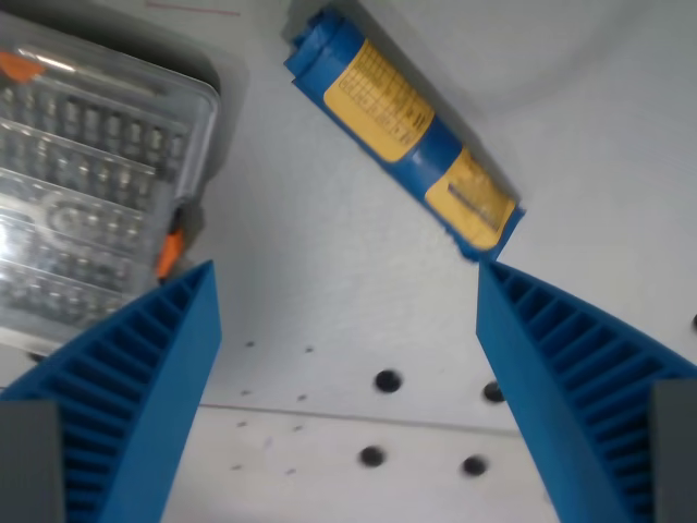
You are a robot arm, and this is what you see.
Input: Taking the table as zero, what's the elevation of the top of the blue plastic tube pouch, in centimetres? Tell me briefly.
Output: The top of the blue plastic tube pouch is 2.9 cm above the table.
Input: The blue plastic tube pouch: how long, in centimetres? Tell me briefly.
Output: The longest visible dimension of the blue plastic tube pouch is 14.7 cm.
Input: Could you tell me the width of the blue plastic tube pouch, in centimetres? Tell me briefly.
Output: Measured across, the blue plastic tube pouch comes to 3.6 cm.
